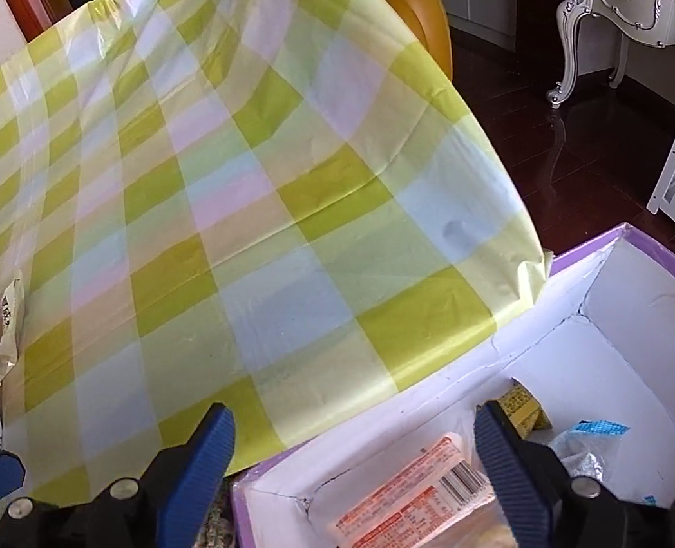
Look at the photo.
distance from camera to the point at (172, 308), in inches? About 8.5 in from the camera.
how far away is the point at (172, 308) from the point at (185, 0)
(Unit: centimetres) The distance is about 43.8 cm.
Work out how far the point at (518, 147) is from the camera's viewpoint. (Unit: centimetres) Approximately 115.5 cm.
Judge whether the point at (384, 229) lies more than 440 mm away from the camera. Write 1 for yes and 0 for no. 0
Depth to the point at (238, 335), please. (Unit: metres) That's 0.196 m.
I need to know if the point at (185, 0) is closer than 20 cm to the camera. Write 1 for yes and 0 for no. 0
